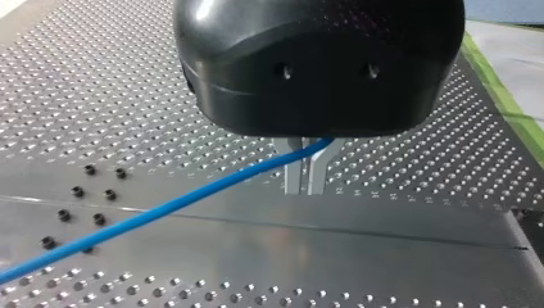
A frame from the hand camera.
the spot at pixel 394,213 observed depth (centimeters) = 40.5
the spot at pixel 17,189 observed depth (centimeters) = 36.3
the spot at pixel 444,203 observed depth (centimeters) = 42.7
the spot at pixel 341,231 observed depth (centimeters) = 37.7
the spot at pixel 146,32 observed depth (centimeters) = 64.3
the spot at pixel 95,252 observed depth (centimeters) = 32.5
